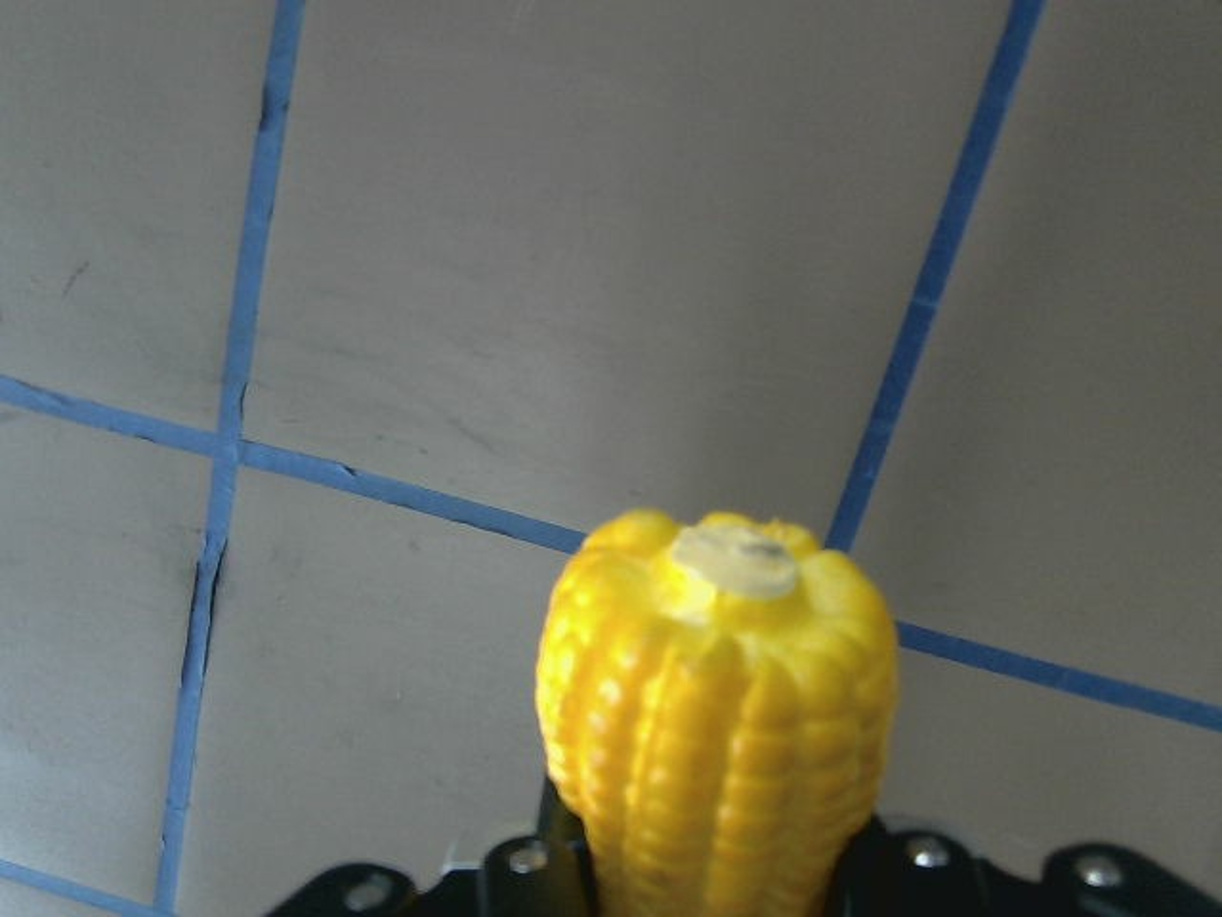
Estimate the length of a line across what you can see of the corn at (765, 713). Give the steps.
Real size ≈ 4.5 cm
Endpoints: (539, 713), (892, 713)
Apparent size = 892 − 539 = 353 px
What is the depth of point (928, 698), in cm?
34.5
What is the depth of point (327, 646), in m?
0.37
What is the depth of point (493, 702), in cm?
36.7
